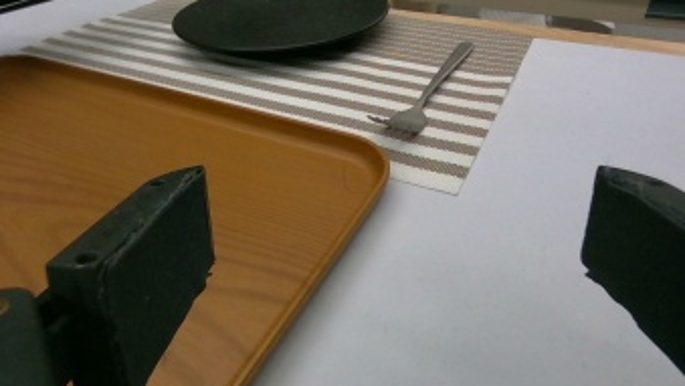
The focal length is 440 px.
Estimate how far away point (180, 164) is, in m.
0.255
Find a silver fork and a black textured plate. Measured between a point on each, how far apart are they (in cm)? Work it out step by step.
Silver fork: at (409, 120), depth ≈ 29.0 cm
Black textured plate: at (289, 15), depth ≈ 45.9 cm
Offset in the image plane ≈ 16.2 cm
Depth offset = 45.9 - 29.0 = 16.9 cm
Straight-line distance = √(offset in the image plane² + depth offset²) = √(16.2² + 16.9²) = 23.4 cm
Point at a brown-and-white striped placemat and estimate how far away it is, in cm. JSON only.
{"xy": [330, 87], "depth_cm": 33.7}
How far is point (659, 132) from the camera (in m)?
0.274
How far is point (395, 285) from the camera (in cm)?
18.6
